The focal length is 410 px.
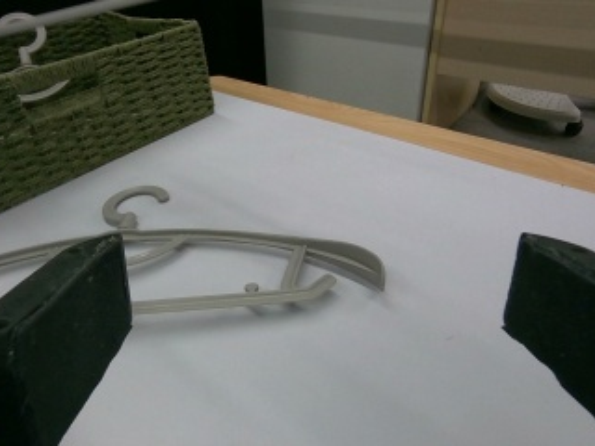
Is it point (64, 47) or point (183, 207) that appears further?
point (64, 47)

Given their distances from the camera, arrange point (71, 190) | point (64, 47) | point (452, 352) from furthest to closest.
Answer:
point (64, 47), point (71, 190), point (452, 352)

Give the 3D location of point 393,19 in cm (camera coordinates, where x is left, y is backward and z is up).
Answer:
(-32.8, -140.1, 70.2)

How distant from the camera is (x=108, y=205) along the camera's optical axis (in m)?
0.396

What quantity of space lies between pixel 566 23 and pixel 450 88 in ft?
1.548

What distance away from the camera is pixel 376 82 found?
1554 mm

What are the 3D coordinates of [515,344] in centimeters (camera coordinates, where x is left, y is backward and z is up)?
(-13.5, -25.5, -7.6)

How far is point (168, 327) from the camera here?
277mm

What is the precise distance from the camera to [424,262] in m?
0.315

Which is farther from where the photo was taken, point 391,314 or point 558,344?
point 391,314

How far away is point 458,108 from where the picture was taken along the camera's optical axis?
178.3 centimetres

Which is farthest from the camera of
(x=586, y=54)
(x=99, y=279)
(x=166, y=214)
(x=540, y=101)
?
(x=540, y=101)

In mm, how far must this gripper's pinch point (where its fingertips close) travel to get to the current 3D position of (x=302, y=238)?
207

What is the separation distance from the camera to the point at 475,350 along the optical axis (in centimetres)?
25.4

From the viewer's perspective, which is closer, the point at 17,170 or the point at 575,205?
the point at 575,205

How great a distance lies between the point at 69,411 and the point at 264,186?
0.350 meters

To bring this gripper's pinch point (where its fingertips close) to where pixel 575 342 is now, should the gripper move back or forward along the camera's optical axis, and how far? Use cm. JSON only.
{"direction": "back", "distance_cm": 3.5}

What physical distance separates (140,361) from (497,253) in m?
0.272

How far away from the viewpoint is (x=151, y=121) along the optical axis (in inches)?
19.39

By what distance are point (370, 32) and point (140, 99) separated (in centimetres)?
121.3

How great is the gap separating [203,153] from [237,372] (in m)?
0.295

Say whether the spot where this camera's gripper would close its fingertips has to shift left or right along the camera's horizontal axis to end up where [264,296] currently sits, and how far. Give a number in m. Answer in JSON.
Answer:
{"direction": "left", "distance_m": 0.027}

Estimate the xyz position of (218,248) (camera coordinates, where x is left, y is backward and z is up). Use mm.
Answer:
(67, -340, -21)

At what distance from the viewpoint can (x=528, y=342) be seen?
89 mm

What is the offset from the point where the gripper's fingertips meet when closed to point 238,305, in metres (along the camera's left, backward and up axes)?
(0.045, -0.167, -0.051)

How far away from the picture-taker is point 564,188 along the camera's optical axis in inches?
15.07

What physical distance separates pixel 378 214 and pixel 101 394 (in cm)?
25.5
